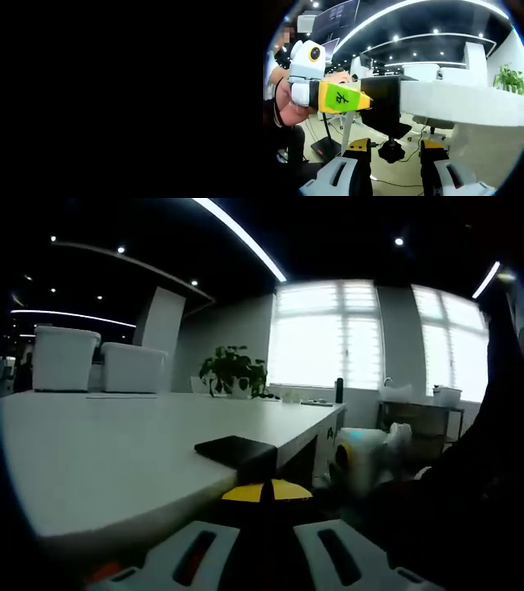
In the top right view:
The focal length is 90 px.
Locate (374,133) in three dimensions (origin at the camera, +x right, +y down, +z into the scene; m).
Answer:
(-0.376, 0.564, 1.279)

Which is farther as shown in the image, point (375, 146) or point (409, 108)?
point (375, 146)

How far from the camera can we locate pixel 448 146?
0.905 metres

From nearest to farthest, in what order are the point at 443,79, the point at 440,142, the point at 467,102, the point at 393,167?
the point at 467,102 < the point at 393,167 < the point at 443,79 < the point at 440,142

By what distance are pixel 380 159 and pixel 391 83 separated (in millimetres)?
958

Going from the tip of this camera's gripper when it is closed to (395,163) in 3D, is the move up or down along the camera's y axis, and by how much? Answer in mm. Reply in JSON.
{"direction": "down", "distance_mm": 604}

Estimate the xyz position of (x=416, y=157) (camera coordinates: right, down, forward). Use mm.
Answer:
(212, 658, 774)

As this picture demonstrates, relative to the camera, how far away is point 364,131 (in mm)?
1305

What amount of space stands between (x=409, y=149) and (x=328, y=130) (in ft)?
3.204

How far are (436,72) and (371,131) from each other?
129.6 cm

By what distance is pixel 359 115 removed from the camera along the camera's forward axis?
1980 millimetres

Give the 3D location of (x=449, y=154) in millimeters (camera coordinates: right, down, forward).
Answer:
(600, 645, 699)

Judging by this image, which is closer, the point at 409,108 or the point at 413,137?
the point at 409,108

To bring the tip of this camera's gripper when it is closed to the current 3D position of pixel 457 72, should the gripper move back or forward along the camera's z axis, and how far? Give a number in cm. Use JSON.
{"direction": "forward", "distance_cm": 55.3}

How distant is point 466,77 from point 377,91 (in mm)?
927

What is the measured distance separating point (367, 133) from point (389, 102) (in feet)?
4.519

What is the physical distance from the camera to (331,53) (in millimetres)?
477

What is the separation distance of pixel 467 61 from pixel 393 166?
11.812 ft

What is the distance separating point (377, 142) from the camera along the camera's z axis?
1.060m

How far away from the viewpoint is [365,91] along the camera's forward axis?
0.081 meters

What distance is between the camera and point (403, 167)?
0.636 m

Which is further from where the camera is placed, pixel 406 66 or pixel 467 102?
pixel 406 66

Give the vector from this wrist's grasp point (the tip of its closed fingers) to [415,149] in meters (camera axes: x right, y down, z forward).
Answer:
(0.222, 0.582, 0.793)

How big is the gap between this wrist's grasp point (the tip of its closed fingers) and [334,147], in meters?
1.012

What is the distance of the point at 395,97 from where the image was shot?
0.066 m

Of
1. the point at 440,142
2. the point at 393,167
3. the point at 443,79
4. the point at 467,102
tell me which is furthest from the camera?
the point at 440,142

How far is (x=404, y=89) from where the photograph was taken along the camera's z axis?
6.3 centimetres
